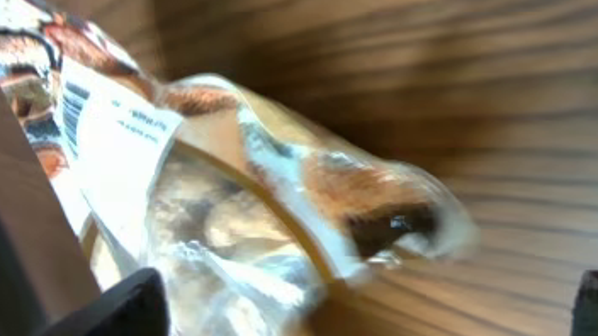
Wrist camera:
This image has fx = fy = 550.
### Tell me whether the white barcode label at pixel <118, 128> sits left of the fingers. Answer yes or no.
yes

### Give the up/down error between the gripper's forward axis and the white barcode label at pixel <118, 128>, measured in the wrist camera view.
up 6 millimetres

### Tell me the along-axis distance from the gripper's tips to the white barcode label at pixel <118, 128>.
52 millimetres

